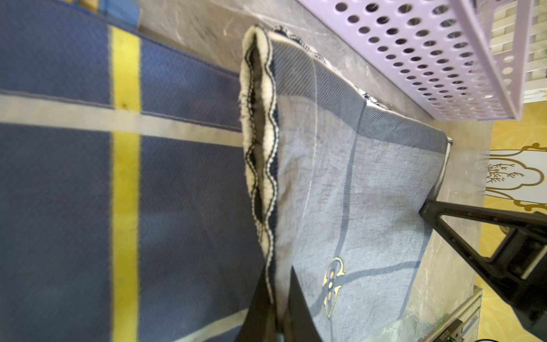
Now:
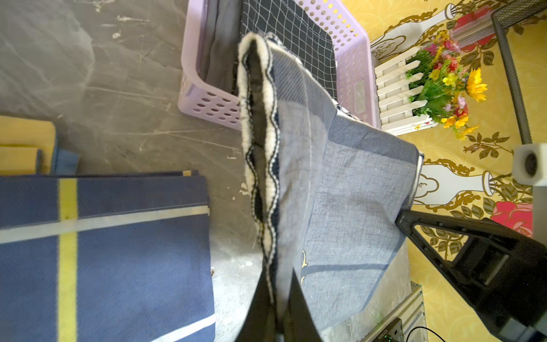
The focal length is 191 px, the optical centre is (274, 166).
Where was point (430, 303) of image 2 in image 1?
[491, 309]
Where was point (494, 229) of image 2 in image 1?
moved
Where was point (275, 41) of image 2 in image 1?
moved
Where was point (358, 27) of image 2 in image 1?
out of view
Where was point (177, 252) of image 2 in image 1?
hidden
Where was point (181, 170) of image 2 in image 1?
hidden
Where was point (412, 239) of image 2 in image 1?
moved
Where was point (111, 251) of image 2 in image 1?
[185, 180]
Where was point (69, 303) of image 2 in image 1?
[127, 248]
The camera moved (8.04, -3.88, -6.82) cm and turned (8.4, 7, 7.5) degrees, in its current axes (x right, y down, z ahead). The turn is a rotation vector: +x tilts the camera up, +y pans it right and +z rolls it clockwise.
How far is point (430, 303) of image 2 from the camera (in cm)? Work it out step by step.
Match in image 1: (491, 309)
Lens distortion: small, but non-square pixels can throw off triangulation
Depth by eye ≈ 61.2 cm
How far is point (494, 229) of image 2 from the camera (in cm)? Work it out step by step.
Match in image 1: it moved, so can't triangulate
Depth by eye ≈ 15.3 cm
